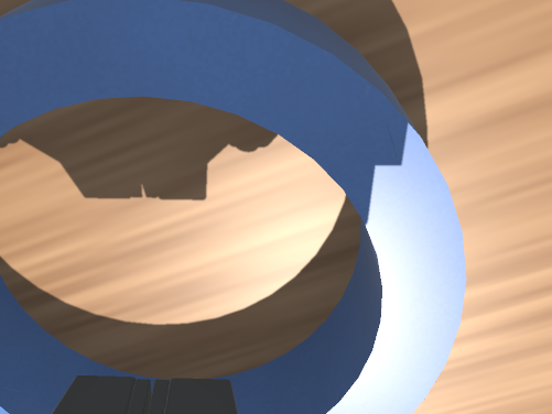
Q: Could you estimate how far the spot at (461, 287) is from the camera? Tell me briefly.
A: The spot at (461, 287) sits 10.3 centimeters from the camera.
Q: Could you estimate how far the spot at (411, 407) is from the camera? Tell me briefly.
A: The spot at (411, 407) sits 11.5 centimeters from the camera.
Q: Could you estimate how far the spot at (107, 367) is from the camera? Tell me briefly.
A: The spot at (107, 367) sits 14.0 centimeters from the camera.
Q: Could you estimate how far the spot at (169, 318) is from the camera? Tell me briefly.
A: The spot at (169, 318) sits 13.4 centimeters from the camera.
